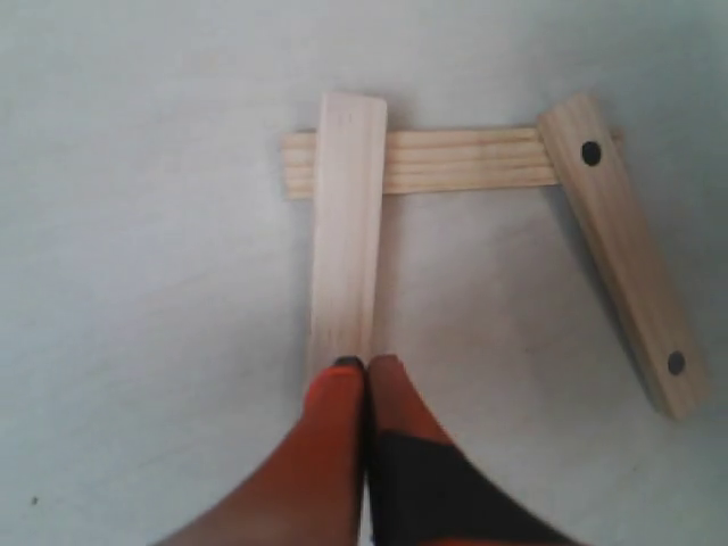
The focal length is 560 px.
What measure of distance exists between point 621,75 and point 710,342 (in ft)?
0.317

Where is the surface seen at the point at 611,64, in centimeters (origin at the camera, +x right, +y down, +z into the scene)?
(8.4, -6.2, 19.0)

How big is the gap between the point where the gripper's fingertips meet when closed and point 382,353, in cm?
3.9

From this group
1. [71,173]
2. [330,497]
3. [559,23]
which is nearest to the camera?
[330,497]

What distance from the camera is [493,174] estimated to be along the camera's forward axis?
0.544 feet

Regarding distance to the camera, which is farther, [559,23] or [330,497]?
[559,23]

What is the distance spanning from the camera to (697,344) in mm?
194

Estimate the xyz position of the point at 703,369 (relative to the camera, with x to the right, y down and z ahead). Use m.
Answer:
(0.110, 0.039, 0.182)

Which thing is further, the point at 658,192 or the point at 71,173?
the point at 658,192

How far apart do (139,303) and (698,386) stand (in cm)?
17.1

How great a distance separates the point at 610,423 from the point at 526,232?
2.66 inches

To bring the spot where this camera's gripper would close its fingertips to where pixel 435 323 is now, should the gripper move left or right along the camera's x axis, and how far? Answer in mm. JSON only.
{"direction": "right", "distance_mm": 20}

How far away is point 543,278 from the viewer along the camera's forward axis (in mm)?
175

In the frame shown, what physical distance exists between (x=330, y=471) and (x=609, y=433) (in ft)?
0.453

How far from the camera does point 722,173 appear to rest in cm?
20.2

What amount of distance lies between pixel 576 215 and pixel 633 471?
8.6cm

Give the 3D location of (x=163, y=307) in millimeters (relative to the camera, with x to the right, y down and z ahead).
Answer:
(-51, 15, 143)

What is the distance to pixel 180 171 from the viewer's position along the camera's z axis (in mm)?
147

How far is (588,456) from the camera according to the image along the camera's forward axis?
17.8 cm

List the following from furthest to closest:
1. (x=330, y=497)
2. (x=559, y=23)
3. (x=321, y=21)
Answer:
(x=559, y=23) > (x=321, y=21) > (x=330, y=497)

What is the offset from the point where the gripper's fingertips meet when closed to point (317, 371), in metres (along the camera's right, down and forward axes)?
(-0.013, 0.000, 0.025)

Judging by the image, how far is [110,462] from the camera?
5.43 inches

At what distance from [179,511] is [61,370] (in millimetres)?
46

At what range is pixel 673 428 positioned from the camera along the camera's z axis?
0.189 metres

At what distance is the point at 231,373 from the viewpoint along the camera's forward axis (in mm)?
148

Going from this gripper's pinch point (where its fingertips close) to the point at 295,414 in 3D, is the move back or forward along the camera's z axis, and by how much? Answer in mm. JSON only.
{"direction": "forward", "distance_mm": 32}

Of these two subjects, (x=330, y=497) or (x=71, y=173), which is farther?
(x=71, y=173)
